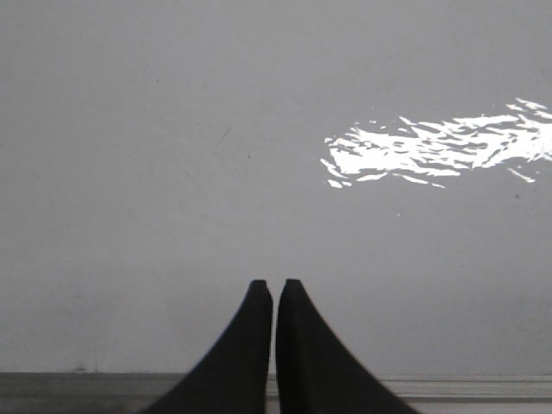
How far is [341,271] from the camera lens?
215 mm

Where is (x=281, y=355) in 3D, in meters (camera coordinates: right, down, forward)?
(0.001, 0.037, 0.096)

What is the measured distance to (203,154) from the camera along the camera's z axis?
244 mm

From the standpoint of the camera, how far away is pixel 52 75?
270 mm

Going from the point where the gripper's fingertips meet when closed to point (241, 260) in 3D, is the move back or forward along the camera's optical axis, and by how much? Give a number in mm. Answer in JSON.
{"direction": "forward", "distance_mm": 106}

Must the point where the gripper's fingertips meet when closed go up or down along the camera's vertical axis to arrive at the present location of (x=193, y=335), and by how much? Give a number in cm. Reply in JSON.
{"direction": "down", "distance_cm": 3.9}

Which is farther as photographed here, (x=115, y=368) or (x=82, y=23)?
(x=82, y=23)

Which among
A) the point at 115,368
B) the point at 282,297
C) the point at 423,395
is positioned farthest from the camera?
the point at 115,368

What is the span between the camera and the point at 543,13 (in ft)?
0.839

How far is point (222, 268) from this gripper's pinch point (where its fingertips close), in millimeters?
109

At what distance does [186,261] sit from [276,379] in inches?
5.05

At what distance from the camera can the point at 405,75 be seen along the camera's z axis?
0.249 m

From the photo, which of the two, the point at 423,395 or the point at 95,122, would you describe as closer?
the point at 423,395

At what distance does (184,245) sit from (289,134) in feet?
0.280

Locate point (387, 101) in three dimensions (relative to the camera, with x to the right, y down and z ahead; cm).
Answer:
(6.4, -5.1, 24.5)

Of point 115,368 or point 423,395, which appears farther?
point 115,368

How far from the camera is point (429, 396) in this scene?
0.188 meters

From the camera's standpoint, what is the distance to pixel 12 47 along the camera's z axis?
11.02 inches

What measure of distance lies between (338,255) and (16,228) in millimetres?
178

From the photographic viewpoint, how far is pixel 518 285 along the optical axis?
204mm

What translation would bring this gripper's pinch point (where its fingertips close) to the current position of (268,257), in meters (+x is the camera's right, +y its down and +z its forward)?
(-0.004, 0.002, 0.105)

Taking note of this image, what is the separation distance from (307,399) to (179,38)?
0.831 feet

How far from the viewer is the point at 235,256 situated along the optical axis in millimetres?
223

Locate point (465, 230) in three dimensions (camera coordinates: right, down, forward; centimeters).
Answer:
(9.5, 2.1, 21.5)

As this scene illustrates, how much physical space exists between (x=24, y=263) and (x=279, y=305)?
19.0 cm

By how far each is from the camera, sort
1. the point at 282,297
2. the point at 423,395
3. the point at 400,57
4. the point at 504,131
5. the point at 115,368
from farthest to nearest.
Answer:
1. the point at 400,57
2. the point at 504,131
3. the point at 115,368
4. the point at 423,395
5. the point at 282,297

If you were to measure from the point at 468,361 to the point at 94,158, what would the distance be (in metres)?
0.223
